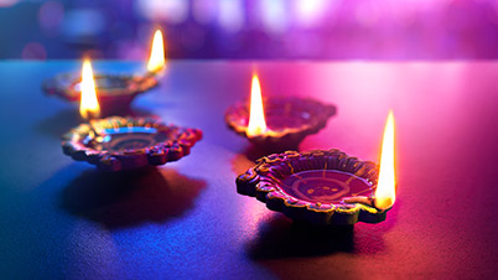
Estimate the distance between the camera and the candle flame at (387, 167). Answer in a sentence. From the lens, the candle flame at (387, 167) is about 35.8 centimeters away.
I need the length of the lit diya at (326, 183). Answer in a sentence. At its longest, the lit diya at (326, 183) measures roughly 7.5 centimeters.
